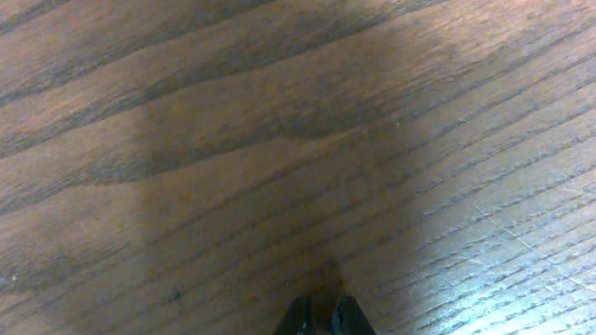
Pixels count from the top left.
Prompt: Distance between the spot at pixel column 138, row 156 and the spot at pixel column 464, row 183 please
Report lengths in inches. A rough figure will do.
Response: 3 in

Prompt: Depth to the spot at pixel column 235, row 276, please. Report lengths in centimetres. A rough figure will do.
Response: 10 cm

